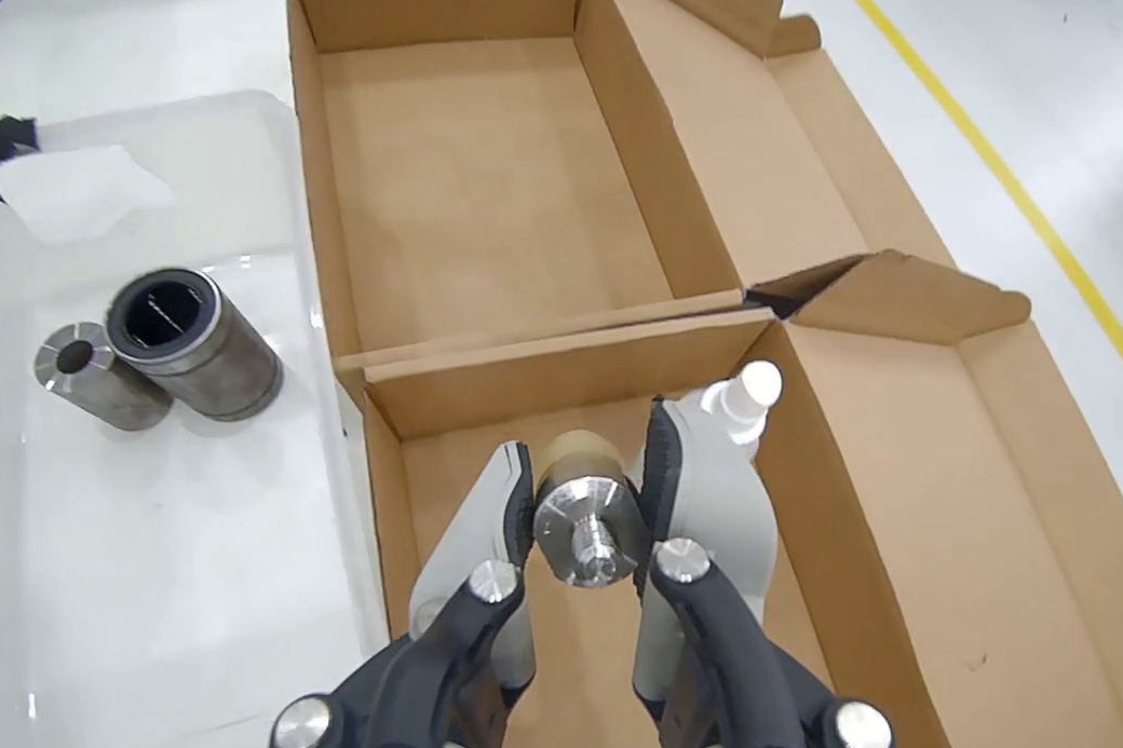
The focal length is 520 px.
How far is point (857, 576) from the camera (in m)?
0.252
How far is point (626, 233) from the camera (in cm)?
35.9
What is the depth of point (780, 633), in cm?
28.6
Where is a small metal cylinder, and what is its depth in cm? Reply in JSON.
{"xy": [171, 322], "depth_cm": 24.2}
